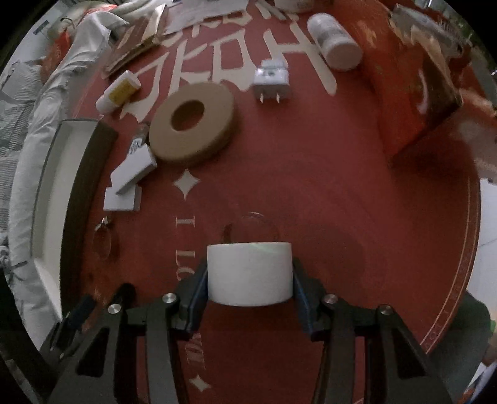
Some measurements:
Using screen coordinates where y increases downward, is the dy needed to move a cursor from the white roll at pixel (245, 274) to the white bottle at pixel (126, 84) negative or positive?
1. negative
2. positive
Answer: 1
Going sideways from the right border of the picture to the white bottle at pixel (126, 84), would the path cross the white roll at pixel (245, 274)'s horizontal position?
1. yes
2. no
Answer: 1
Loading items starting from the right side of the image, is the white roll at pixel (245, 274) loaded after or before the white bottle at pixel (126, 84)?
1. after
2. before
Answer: 2
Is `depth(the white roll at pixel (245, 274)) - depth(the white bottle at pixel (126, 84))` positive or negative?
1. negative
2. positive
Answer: 1
